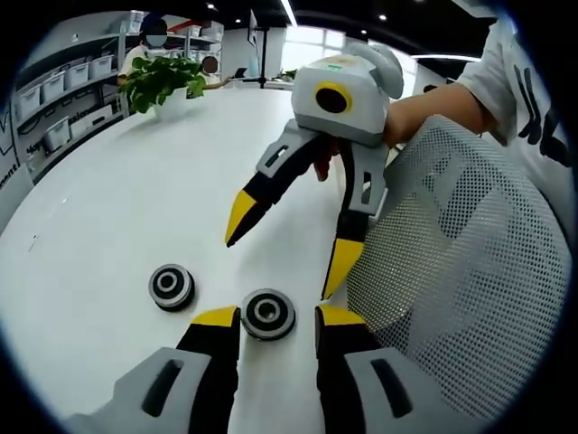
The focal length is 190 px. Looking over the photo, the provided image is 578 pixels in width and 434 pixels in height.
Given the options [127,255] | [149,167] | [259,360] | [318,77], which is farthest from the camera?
[149,167]

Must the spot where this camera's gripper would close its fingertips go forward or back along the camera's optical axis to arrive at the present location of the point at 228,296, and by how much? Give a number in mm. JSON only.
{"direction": "forward", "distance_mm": 41}

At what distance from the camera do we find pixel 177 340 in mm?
117

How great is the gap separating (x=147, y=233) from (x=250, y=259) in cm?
13.6

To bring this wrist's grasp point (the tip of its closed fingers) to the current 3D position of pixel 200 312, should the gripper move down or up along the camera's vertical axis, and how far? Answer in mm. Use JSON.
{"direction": "down", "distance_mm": 21}

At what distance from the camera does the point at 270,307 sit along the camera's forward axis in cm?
13.8

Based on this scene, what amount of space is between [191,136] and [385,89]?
47.0 cm

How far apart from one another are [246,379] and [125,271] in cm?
16.4

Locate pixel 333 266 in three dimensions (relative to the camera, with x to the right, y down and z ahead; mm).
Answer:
(34, 33, 131)

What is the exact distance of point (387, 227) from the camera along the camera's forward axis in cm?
19.7

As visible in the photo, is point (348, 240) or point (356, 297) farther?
point (356, 297)

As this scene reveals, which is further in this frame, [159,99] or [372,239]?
[159,99]

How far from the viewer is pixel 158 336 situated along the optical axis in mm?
114

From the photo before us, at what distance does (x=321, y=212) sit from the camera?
252mm

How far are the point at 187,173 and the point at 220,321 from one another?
0.281 meters

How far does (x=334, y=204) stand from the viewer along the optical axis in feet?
0.880

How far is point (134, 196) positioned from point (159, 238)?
0.403 feet

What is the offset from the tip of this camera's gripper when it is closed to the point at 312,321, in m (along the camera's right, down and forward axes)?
(0.020, 0.029, 0.032)

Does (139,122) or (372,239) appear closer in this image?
(372,239)

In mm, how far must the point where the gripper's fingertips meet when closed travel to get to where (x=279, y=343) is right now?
44

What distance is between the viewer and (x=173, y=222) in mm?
210

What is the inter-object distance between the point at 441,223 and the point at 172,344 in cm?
26.0

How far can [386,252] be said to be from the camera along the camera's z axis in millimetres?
186

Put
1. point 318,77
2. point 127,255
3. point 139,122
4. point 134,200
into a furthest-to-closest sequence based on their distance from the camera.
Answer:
point 139,122, point 134,200, point 127,255, point 318,77

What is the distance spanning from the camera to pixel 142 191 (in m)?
0.249

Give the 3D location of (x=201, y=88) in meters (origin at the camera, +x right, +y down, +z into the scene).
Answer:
(-0.298, -0.471, 0.515)

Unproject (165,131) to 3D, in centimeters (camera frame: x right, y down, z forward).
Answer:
(-37.7, -27.9, 46.9)
